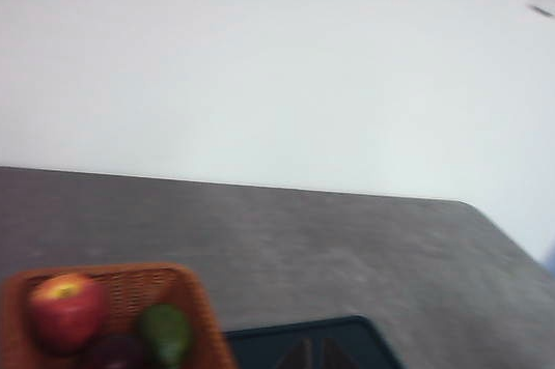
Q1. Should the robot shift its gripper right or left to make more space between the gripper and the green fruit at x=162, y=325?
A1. right

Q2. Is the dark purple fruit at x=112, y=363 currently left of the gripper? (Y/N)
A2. Y

